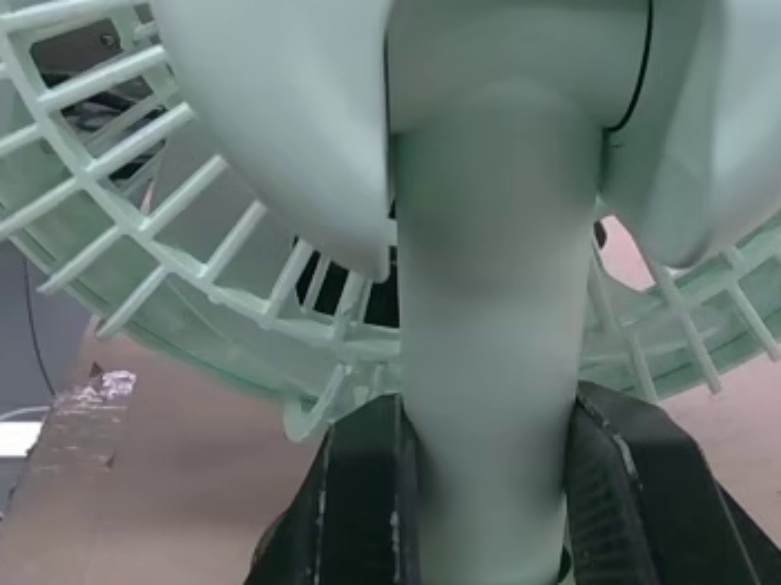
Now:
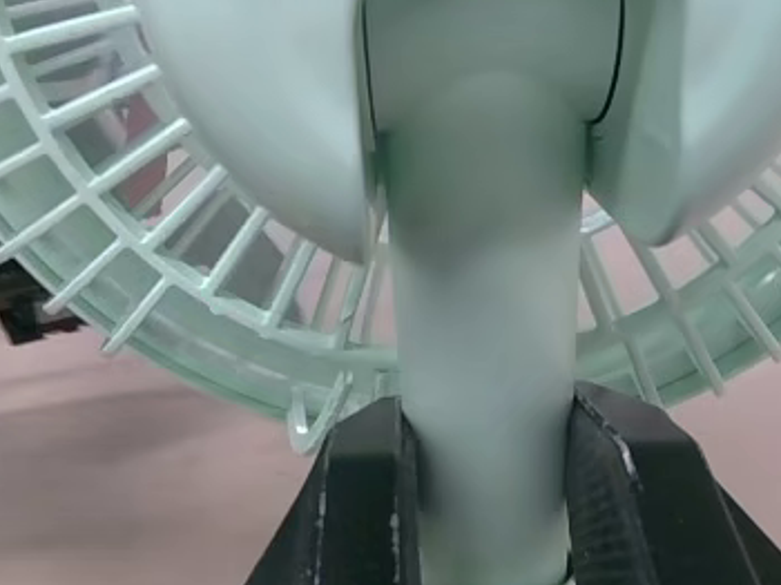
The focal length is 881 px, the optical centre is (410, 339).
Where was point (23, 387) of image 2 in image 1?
hidden
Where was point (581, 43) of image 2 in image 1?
moved
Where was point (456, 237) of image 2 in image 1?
moved
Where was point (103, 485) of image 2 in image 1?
hidden
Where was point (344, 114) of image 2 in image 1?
moved
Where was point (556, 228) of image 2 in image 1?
moved
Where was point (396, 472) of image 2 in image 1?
on the gripper
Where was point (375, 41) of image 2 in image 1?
moved
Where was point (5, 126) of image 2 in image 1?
moved
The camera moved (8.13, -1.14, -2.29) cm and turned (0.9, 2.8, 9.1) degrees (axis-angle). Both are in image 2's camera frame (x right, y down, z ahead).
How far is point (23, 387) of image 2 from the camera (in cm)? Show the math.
Match in image 1: hidden, so can't triangulate
Depth ≈ 34.5 cm
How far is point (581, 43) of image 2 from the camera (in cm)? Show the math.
Match in image 1: it moved, so can't triangulate
Depth ≈ 6.7 cm
